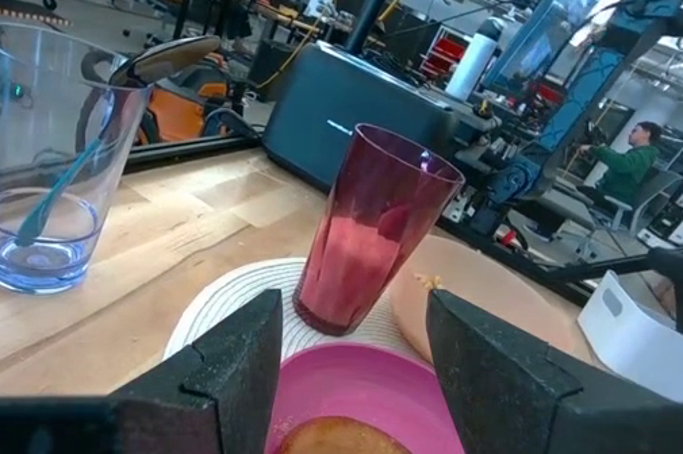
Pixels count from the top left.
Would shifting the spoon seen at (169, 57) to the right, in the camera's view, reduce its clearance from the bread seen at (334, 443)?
Yes.
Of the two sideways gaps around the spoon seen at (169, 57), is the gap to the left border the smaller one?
Yes.
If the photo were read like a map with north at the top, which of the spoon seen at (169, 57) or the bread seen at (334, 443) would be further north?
The spoon.
